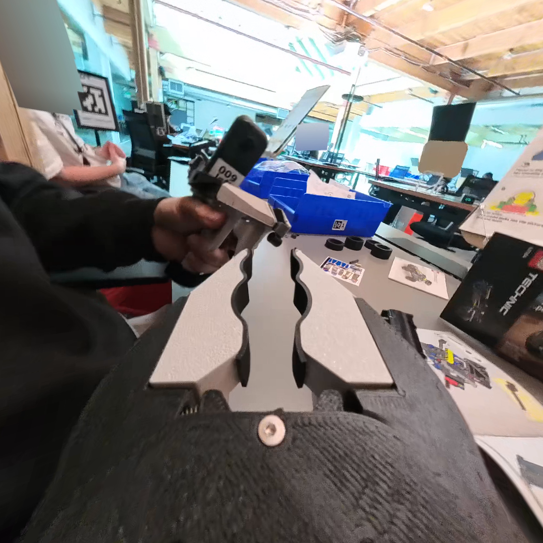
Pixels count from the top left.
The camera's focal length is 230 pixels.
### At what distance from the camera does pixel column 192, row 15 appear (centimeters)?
In camera coordinates, pixel column 192, row 15 has a depth of 418.6cm.

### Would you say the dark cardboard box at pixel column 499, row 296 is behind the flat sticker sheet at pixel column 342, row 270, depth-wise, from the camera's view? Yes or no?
No

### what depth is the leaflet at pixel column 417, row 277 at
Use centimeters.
The camera is separated from the leaflet at pixel column 417, row 277 by 46.7cm.

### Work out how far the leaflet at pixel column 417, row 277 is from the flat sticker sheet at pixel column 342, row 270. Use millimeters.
In the real scene, the leaflet at pixel column 417, row 277 and the flat sticker sheet at pixel column 342, row 270 are separated by 163mm, point to point.

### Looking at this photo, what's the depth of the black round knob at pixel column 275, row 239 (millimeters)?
The black round knob at pixel column 275, row 239 sits 164mm from the camera.

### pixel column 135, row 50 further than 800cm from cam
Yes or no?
No

